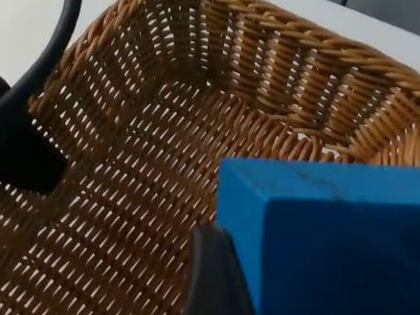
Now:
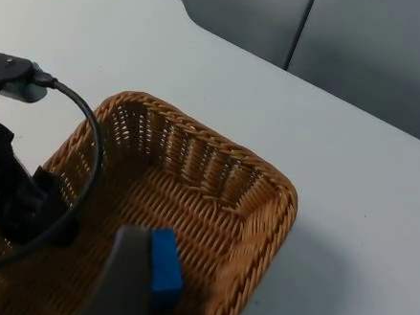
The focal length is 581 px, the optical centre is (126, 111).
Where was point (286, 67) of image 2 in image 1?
[344, 3]
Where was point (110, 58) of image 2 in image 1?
hidden
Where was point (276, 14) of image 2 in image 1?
out of view
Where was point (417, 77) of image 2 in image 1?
out of view
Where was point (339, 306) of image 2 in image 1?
out of view
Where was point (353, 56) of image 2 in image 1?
out of view
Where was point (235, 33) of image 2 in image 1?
out of view
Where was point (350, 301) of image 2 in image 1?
out of view
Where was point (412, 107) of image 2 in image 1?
out of view
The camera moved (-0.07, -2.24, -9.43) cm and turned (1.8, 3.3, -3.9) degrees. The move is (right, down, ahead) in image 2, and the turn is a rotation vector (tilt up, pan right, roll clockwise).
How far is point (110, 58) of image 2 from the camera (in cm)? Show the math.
Same point in image 1: hidden, so can't triangulate
Depth by eye ≈ 65.9 cm
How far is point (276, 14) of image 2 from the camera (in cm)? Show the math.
Same point in image 1: out of view, so can't triangulate
Depth by eye ≈ 68.8 cm
